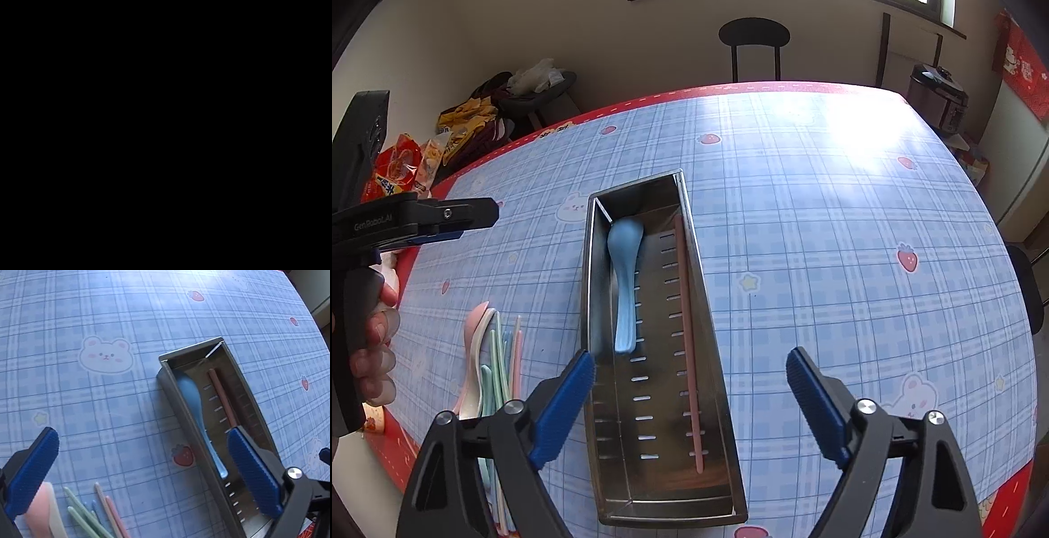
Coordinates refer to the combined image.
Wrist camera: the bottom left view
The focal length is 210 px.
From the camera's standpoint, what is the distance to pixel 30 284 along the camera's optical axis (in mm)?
230

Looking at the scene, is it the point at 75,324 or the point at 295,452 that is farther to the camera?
the point at 295,452

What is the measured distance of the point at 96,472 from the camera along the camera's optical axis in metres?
0.21

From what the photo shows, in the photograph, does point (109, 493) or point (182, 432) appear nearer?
point (109, 493)

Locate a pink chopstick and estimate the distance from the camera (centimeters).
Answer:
(221, 397), 27.7 centimeters

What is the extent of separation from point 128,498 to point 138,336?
0.20 meters

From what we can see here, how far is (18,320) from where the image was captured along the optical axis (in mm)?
214

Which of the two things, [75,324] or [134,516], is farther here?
[75,324]

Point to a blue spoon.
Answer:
(195,404)

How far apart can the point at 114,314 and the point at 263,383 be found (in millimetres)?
251

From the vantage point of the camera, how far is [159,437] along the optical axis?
242 millimetres

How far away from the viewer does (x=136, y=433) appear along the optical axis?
235 mm

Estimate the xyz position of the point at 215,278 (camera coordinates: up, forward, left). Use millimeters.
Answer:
(238, 352, -106)

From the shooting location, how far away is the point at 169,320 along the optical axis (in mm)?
288

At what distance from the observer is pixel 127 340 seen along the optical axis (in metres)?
0.26

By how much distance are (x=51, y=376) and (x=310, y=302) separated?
192.1cm

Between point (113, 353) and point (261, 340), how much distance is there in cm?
26.1

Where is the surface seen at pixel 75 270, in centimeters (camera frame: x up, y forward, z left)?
(20.6, 26.0, 13.9)

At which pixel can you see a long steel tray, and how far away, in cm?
[168, 370], 21.9 cm

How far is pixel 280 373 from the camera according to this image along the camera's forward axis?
0.34 m

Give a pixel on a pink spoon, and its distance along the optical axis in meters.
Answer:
(45,514), 0.169 meters
